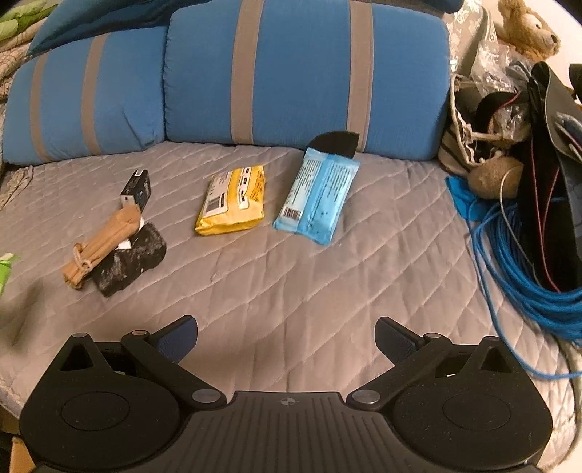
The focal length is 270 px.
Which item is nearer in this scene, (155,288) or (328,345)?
(328,345)

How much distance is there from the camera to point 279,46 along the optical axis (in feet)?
1.275

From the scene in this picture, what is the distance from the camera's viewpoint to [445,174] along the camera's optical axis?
44.9 cm

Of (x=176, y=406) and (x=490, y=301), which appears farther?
(x=490, y=301)

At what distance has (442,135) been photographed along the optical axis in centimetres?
44.9

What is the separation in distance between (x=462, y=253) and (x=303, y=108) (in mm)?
361

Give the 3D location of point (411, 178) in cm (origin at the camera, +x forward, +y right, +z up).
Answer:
(44.3, 22.4, 13.4)

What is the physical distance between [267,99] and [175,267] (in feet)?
1.129

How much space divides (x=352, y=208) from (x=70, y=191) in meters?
0.554

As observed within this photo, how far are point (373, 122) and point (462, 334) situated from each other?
389 mm

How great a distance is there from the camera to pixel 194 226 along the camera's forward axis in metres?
0.361

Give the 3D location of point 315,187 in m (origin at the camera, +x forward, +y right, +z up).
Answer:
(0.348, 0.037, 0.086)

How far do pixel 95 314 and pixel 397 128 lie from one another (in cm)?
56.2

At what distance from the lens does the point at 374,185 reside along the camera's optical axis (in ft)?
1.353

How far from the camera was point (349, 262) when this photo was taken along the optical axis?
12.27 inches

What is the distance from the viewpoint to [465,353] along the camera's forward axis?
0.075m

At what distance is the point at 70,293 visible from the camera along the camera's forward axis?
268 millimetres

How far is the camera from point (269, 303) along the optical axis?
10.85 inches

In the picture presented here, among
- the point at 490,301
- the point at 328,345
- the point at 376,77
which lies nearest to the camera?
the point at 328,345

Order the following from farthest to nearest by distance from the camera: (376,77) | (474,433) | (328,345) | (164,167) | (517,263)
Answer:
1. (164,167)
2. (376,77)
3. (517,263)
4. (328,345)
5. (474,433)

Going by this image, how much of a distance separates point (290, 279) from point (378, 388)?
23.5 cm

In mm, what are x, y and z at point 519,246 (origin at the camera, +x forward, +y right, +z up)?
(305, 356, 10)

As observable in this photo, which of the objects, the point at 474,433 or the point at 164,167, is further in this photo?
the point at 164,167
